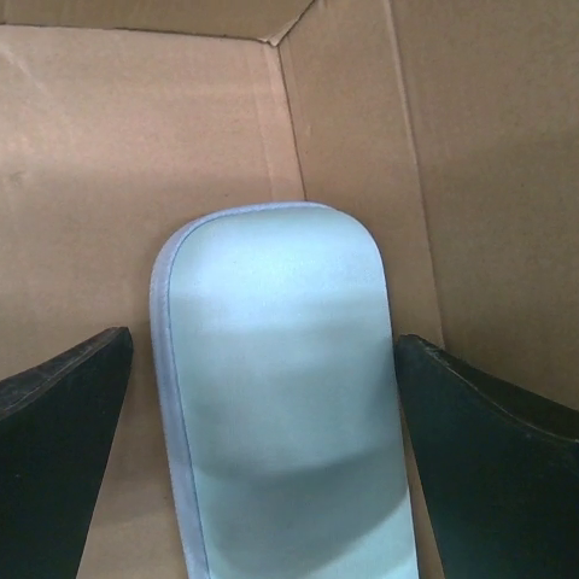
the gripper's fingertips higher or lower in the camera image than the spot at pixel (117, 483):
higher
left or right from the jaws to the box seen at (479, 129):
right
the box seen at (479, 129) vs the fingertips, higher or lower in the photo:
higher
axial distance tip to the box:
22 millimetres
